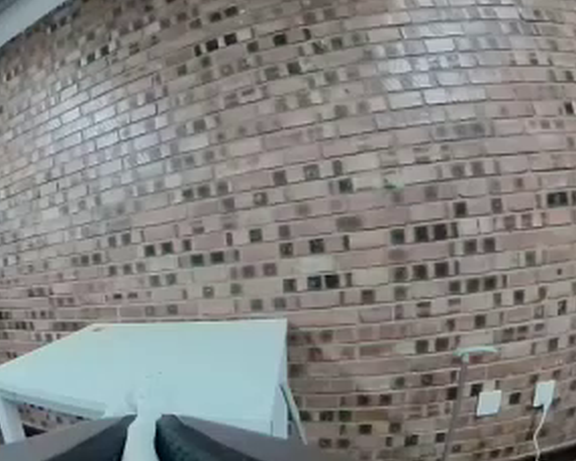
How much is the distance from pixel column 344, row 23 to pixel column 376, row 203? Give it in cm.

63.0cm

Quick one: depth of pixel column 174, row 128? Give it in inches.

41.9in

